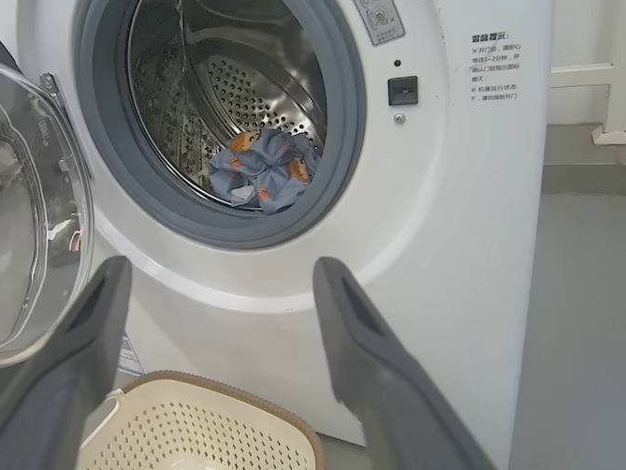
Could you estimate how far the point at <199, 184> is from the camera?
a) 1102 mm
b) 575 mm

b

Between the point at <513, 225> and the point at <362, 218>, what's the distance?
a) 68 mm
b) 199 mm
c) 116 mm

c

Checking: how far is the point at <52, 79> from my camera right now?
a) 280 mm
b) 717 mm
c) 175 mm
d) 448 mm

d

